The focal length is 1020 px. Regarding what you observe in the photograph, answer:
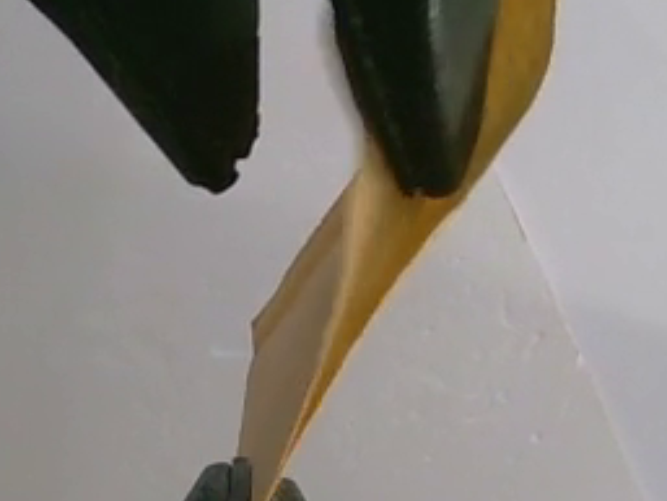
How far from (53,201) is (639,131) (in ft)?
1.148

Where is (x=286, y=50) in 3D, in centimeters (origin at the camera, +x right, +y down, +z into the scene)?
(-2.7, -11.0, 58.2)

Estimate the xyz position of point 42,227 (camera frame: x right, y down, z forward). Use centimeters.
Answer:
(-16.6, -1.3, 57.4)

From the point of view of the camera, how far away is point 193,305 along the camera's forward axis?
1.976 feet

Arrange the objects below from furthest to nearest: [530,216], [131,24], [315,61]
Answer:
[530,216] → [315,61] → [131,24]

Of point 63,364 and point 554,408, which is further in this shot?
point 554,408

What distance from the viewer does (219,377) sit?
2.019 feet

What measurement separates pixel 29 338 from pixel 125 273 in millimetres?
69

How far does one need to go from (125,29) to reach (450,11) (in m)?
0.038

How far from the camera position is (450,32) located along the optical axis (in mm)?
104

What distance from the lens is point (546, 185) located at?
63.0cm

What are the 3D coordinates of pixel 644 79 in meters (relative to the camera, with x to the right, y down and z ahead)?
(0.183, -0.100, 0.628)

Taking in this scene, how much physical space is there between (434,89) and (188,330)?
0.511m

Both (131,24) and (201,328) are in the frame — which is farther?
(201,328)

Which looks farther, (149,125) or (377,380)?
(377,380)

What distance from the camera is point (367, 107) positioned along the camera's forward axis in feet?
0.366

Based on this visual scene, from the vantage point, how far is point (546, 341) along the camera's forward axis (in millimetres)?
652

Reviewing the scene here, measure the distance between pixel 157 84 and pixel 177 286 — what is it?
482 mm

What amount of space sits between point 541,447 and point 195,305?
248 millimetres

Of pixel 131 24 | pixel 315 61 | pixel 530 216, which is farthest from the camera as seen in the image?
pixel 530 216

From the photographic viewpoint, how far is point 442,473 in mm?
657

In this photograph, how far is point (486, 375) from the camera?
0.648 meters

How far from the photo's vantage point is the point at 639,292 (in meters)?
0.659
